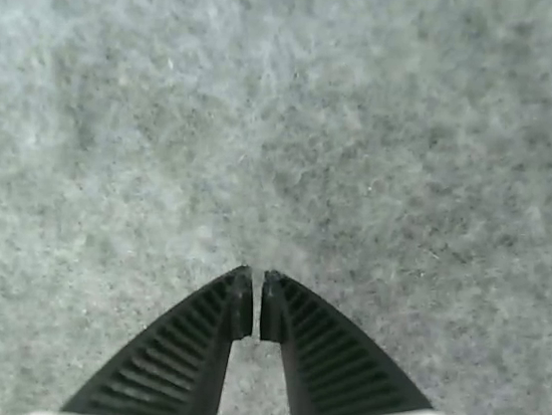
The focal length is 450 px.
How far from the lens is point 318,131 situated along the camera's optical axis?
130 millimetres

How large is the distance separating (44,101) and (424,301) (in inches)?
4.98

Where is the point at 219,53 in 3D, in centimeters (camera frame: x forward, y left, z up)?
(12.7, 1.6, 4.3)

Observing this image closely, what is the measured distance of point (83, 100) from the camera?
0.428 ft

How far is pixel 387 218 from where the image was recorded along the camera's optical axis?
13.5cm

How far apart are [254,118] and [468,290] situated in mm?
84

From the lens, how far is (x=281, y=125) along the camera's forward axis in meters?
0.13

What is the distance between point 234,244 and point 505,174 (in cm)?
8.3

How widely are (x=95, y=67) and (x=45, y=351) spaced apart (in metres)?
0.09

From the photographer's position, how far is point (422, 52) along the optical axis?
0.12 meters

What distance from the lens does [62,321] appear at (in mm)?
144

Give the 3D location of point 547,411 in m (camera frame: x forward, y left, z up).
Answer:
(0.147, -0.090, -0.067)

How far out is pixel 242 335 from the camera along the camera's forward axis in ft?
0.38

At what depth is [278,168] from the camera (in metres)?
0.13

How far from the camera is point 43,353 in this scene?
0.481ft

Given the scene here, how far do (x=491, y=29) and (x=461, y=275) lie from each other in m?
0.07

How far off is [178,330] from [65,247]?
59 mm

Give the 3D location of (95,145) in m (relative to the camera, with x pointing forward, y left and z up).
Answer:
(0.133, 0.052, 0.018)
